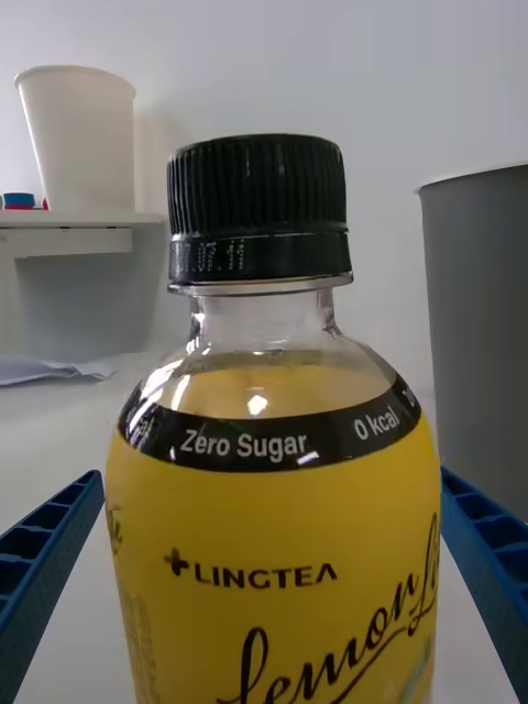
Query: Please estimate how far the surface at x=165, y=227 lies from the surface at x=127, y=275.
Result: They're about 15 cm apart.
Query: Tell me: the surface at x=23, y=178 or the surface at x=168, y=114, which is nearer the camera?
Result: I'd say the surface at x=168, y=114.
Query: What's the spatial distance between the surface at x=168, y=114 and the surface at x=23, y=178?
Result: About 39 cm apart.
